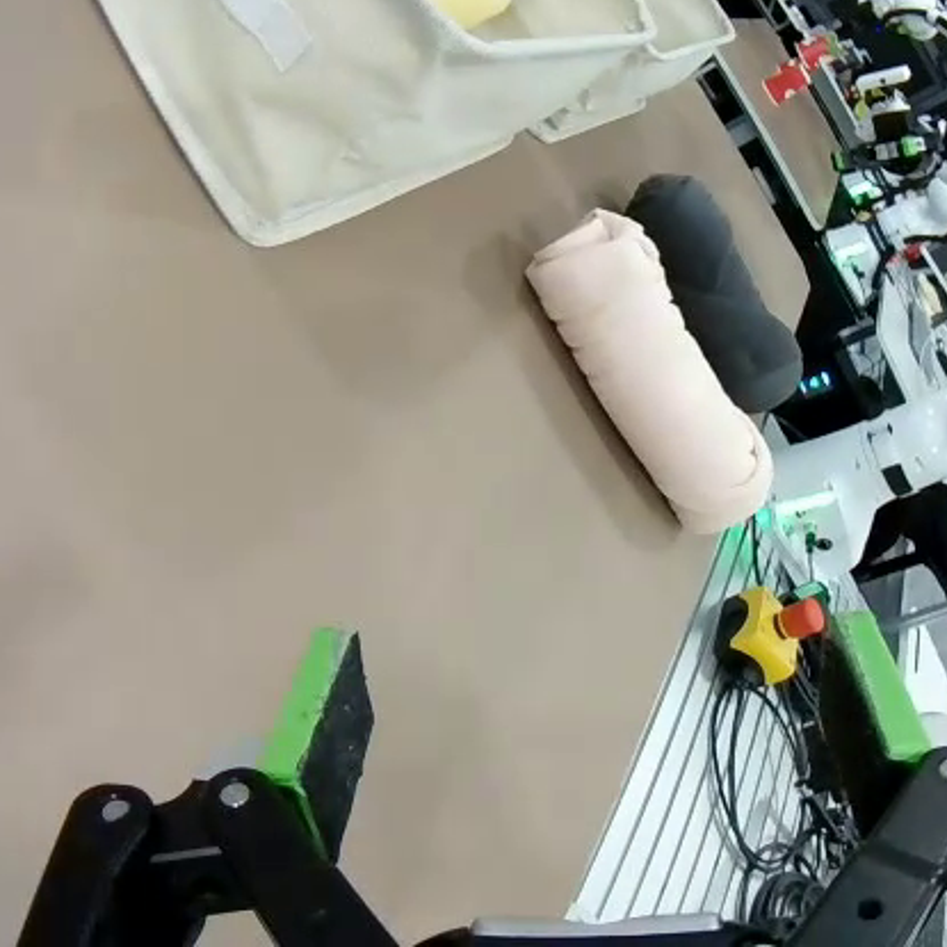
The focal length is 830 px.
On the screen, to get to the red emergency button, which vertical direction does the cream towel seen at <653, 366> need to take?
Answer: down
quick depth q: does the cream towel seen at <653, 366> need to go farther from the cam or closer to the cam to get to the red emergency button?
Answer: farther
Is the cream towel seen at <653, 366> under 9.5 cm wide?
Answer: yes
